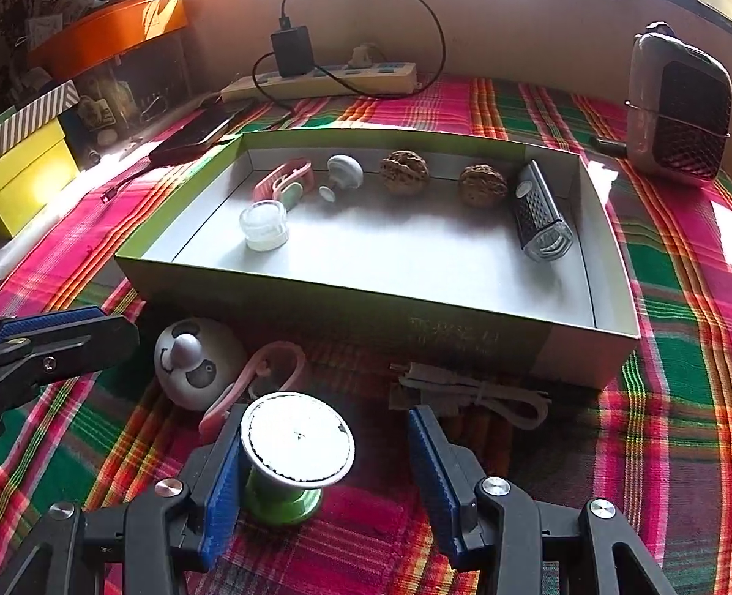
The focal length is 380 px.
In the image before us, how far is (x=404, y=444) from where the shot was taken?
13.0 cm

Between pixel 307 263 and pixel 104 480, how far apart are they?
149 millimetres

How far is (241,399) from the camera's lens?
132 millimetres

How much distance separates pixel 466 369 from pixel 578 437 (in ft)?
0.179

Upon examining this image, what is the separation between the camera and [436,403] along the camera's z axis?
0.133 metres

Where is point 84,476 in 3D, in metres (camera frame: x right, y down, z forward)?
(-0.126, 0.080, 0.120)

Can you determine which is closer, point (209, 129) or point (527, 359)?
point (527, 359)

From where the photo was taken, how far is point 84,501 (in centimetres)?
11.2

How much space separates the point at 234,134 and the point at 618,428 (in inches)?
15.93

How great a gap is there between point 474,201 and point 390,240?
0.058 metres

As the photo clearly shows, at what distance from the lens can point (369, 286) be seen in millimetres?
184

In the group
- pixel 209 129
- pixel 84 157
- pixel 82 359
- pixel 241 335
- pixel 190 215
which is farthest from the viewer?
pixel 84 157

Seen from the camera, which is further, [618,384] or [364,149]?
[364,149]

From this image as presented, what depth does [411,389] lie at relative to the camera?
13.7 centimetres

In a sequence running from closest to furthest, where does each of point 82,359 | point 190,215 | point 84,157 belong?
point 82,359 < point 190,215 < point 84,157

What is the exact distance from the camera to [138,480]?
12.1 centimetres

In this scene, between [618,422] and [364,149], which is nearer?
[618,422]

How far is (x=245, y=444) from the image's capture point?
0.092m

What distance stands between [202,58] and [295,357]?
638mm

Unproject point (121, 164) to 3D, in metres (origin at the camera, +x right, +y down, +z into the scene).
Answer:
(-0.285, -0.164, 0.359)

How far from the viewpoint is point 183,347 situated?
0.449 feet

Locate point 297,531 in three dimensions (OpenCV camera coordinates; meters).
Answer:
(-0.022, 0.080, 0.109)

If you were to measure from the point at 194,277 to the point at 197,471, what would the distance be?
0.327 feet
